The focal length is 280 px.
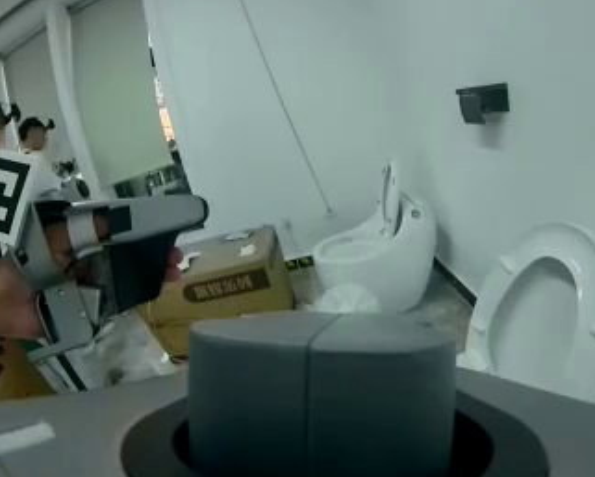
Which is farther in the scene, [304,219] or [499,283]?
[304,219]

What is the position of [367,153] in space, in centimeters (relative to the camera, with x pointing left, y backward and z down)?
(-50.3, -192.4, -62.1)

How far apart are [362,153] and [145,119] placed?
5.518 feet

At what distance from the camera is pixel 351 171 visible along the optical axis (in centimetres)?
198.7

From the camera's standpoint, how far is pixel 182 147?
6.528ft

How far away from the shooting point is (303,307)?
1.743 metres

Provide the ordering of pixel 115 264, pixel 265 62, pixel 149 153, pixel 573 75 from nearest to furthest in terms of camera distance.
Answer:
pixel 115 264 → pixel 573 75 → pixel 265 62 → pixel 149 153

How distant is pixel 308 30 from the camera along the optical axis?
164.0cm

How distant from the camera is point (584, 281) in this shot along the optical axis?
0.313 metres

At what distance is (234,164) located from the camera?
6.633 feet

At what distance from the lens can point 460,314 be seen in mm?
1319

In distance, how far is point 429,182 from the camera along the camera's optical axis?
1519 mm

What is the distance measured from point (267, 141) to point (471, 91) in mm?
1451

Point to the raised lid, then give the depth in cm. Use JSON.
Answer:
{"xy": [560, 303], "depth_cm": 39.7}

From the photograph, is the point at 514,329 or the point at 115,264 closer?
the point at 115,264

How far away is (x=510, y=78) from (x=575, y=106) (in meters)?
0.265

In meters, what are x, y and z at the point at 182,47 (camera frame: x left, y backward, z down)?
(0.864, -1.721, -1.344)

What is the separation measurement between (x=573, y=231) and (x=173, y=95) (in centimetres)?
229.4
